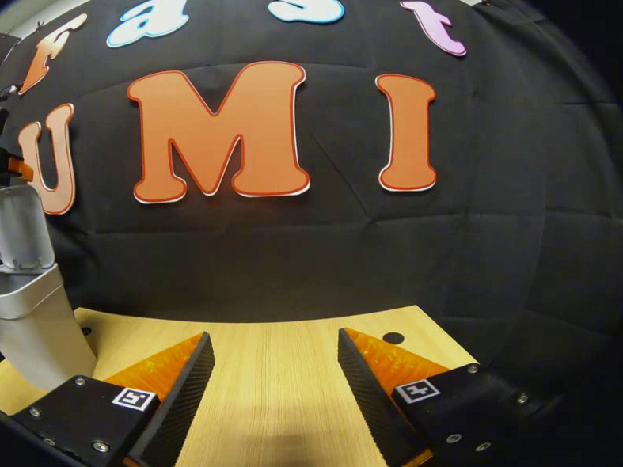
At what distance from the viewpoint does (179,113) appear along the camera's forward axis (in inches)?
15.78

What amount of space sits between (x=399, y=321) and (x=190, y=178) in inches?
27.00

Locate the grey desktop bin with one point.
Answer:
(23, 323)

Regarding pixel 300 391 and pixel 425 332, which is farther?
pixel 425 332

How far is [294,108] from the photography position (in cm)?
44.9

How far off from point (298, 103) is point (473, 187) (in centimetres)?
55.0

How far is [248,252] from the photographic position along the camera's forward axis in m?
0.548

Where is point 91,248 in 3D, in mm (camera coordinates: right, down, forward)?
(-544, 53, 462)

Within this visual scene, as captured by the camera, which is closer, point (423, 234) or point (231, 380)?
point (231, 380)

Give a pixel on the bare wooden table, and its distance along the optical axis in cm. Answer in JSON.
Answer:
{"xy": [264, 407], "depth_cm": 37.9}

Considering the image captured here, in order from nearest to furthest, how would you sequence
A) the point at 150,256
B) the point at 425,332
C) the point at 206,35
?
the point at 206,35
the point at 150,256
the point at 425,332

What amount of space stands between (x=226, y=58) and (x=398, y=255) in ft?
2.158

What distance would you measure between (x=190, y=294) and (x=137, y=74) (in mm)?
614

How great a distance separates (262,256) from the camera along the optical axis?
0.559 m

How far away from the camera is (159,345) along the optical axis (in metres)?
0.513

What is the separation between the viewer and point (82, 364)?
0.958 feet

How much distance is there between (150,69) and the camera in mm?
351

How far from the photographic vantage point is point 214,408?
356mm

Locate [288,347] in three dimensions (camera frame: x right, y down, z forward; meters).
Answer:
(-0.044, 0.319, 0.568)
